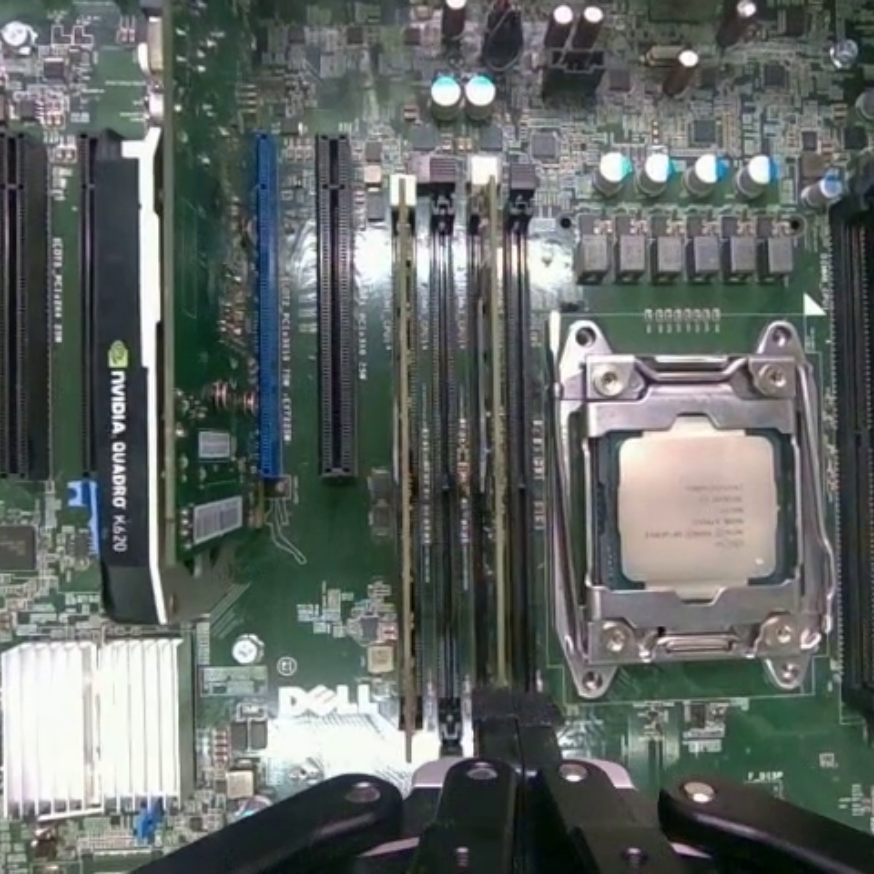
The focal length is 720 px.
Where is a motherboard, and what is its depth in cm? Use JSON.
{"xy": [374, 365], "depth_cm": 19.6}
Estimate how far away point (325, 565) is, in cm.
19.4
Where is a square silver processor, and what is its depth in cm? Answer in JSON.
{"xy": [691, 545], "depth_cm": 19.3}
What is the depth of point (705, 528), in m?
0.193
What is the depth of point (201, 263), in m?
0.138
